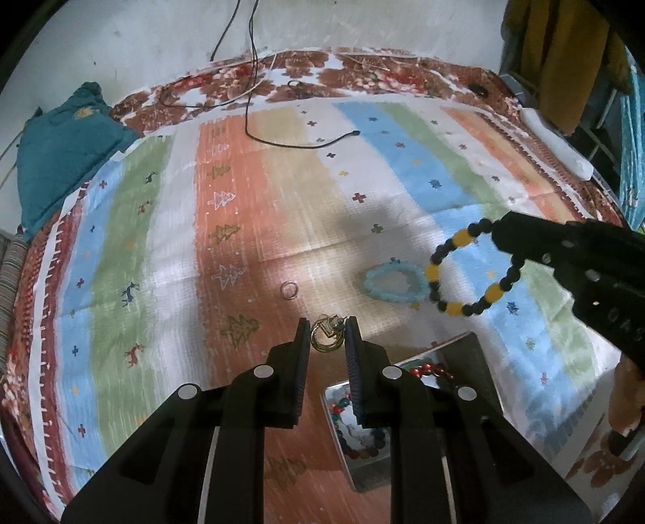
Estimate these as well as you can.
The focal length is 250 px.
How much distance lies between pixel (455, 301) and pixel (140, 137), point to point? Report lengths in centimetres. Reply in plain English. In the real scene, pixel (455, 301) and pixel (140, 137) are separated by 73.7 centimetres, point to point.
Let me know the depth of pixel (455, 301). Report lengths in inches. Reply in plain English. In this image, the depth of pixel (455, 301) is roughly 10.5 inches.
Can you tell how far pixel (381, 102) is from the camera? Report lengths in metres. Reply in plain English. Seen from the camera, pixel (381, 102) lies at a depth of 0.538 metres.
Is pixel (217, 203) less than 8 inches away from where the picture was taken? No
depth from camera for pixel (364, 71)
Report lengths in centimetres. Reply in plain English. From the viewpoint of this photo, pixel (364, 71) is 61.1 centimetres away.
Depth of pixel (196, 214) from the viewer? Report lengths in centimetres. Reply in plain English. Pixel (196, 214) appears at a camera distance of 30.9 centimetres.
